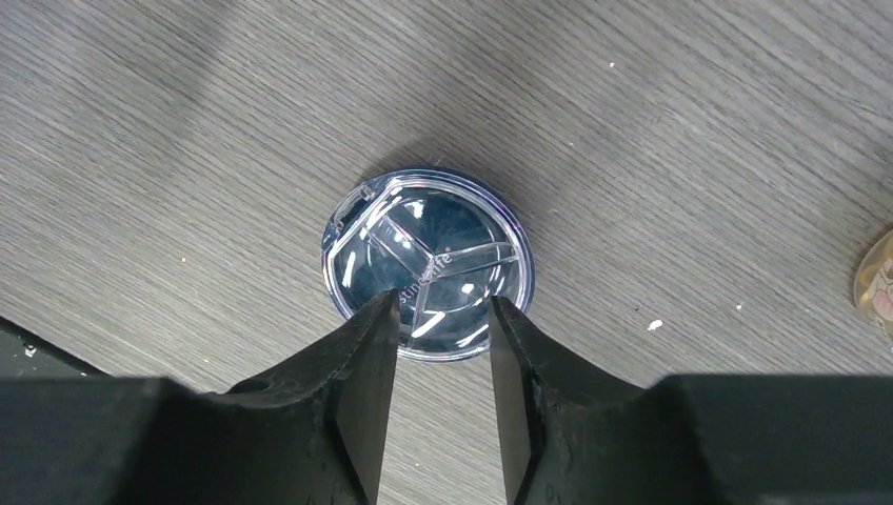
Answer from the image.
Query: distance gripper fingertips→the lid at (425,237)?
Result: 2.3 cm
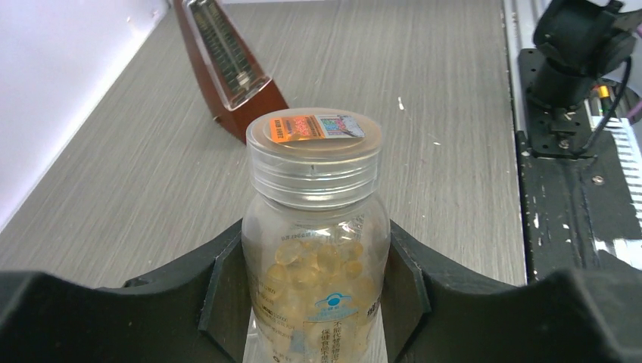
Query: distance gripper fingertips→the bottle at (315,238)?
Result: 5.6 cm
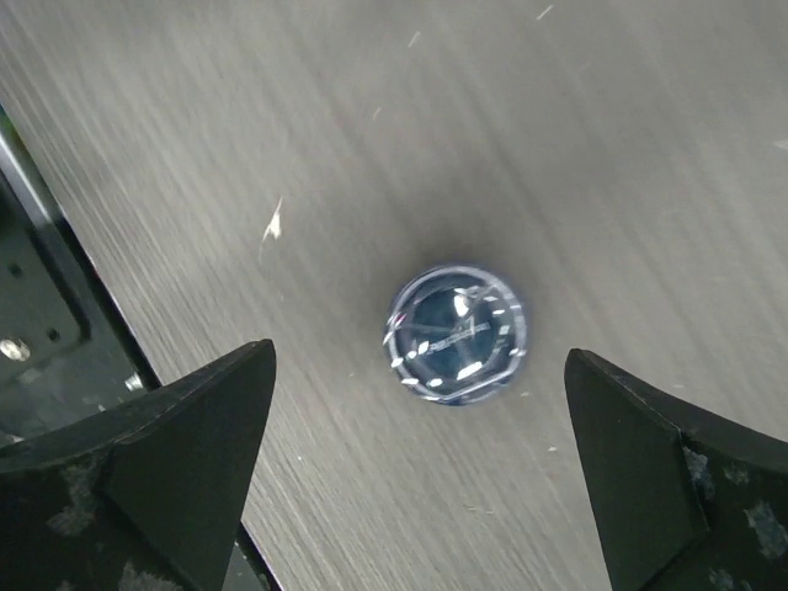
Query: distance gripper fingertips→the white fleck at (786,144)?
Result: 26.5 cm
